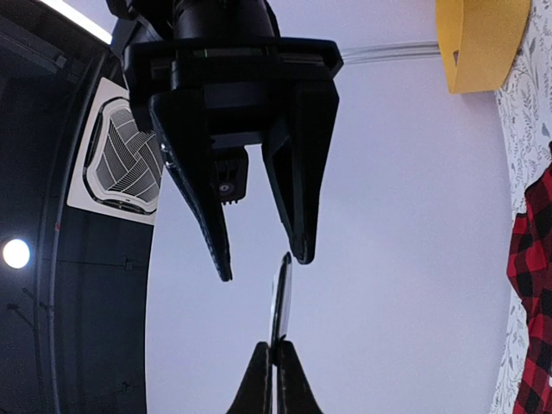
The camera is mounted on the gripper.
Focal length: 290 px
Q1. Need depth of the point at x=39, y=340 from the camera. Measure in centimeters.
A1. Roughly 159 cm

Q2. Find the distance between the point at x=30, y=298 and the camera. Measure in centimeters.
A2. Roughly 158 cm

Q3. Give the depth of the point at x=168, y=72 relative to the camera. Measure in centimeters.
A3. Roughly 11 cm

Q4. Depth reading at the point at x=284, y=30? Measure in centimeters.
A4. Roughly 64 cm

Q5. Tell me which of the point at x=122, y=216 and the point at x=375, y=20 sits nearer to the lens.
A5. The point at x=375, y=20

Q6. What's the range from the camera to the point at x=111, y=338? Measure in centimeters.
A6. Roughly 213 cm

